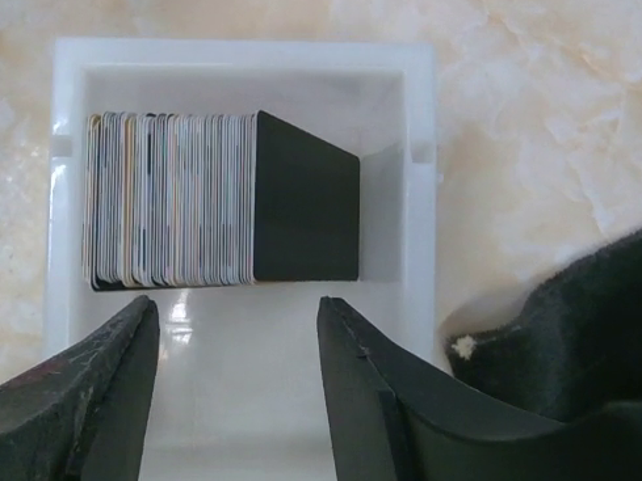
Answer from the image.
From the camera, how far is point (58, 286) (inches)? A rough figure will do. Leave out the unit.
7

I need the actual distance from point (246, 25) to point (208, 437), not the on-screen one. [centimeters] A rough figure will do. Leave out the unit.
18

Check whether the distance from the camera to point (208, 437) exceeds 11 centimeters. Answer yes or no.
Yes

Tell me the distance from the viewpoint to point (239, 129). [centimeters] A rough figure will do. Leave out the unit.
17

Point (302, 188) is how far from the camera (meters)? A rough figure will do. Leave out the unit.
0.20

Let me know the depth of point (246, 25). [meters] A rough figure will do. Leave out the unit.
0.25

